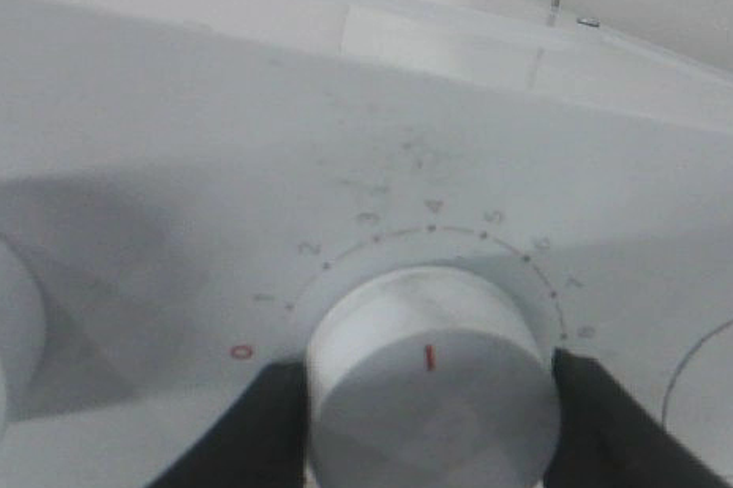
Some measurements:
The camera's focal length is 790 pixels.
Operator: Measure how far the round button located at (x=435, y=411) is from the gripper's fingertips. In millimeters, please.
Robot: ~13 mm.
